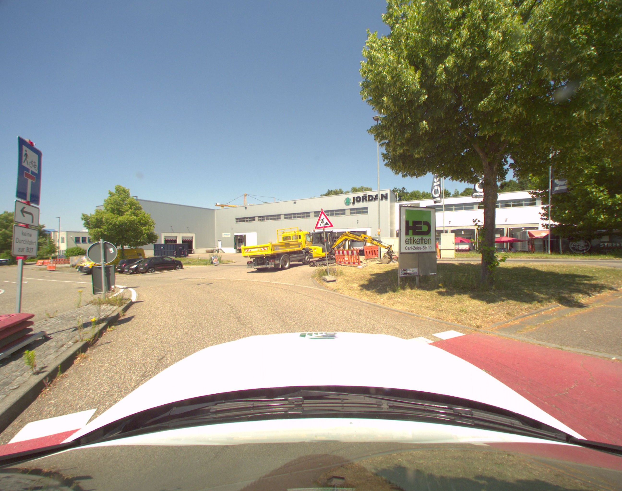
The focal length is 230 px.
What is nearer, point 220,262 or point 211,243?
point 220,262

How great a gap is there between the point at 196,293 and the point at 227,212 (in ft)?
178

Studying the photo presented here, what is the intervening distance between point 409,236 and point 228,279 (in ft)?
35.1

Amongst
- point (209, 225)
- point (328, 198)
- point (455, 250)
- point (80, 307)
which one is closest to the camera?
point (80, 307)

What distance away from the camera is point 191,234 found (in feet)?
181

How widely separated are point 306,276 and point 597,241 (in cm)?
1915

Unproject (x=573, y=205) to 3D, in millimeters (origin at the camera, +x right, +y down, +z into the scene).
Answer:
(14939, -2198, 13446)

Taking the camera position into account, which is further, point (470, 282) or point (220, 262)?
point (220, 262)

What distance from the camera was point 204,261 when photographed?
106ft

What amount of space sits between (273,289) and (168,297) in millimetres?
3480

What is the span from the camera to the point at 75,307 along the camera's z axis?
6510mm

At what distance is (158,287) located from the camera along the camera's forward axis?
35.4 ft

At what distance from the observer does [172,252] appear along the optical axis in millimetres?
40216

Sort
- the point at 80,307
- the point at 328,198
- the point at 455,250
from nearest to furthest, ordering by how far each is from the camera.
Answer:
the point at 80,307 < the point at 455,250 < the point at 328,198

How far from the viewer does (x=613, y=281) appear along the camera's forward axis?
657 cm

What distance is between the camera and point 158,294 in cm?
841

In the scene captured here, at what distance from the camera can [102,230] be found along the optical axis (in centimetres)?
2331

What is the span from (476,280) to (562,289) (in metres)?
1.84

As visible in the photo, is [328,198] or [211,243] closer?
[328,198]

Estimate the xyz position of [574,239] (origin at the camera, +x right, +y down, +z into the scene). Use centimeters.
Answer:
(1718, -33, 1545)

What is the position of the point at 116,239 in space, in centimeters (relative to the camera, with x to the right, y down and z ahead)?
(-2123, -46, 2478)

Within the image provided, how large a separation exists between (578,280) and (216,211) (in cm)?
6414

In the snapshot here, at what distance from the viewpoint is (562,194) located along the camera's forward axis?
48.8ft
